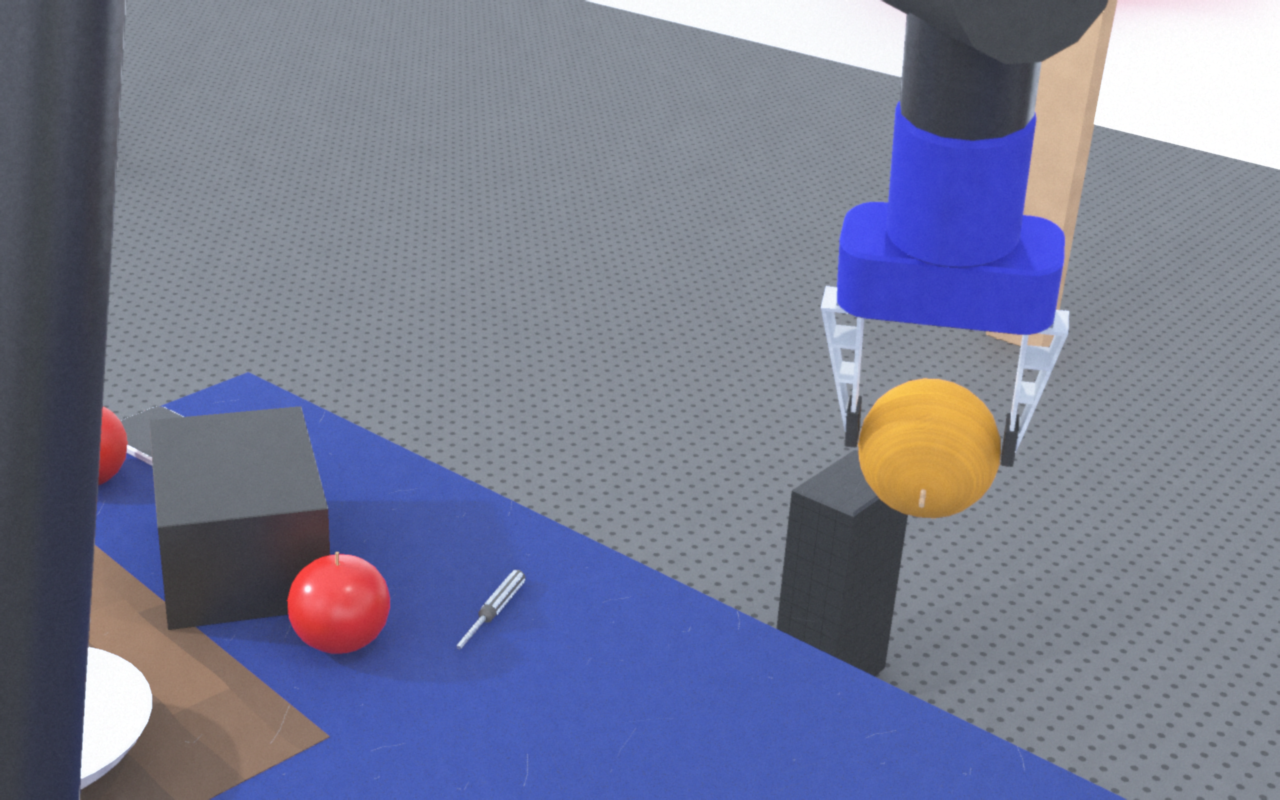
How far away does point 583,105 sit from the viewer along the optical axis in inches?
200.04

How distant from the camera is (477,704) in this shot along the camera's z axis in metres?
1.116

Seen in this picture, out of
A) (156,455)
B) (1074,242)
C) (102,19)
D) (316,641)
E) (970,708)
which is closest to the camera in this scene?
(102,19)

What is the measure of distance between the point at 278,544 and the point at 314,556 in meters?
0.029

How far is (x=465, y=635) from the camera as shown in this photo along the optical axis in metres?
1.175

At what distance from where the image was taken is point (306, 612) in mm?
1126

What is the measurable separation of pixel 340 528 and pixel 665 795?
0.411 metres

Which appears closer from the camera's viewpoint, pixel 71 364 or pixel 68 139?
pixel 68 139

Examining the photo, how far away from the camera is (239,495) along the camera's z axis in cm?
117.7

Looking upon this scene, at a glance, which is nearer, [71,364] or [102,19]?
[102,19]

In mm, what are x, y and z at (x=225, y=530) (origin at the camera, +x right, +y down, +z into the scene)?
(-302, 95, 1150)

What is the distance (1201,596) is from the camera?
8.815 feet

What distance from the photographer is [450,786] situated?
103.9 cm

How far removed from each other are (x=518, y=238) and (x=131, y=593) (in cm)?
285.1

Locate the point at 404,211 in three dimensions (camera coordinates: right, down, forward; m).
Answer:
(-0.618, -0.495, 4.138)

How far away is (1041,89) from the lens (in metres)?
3.334

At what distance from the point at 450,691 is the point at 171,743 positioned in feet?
0.634

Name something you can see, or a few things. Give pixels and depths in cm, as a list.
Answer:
- box (235,513): 115.4 cm
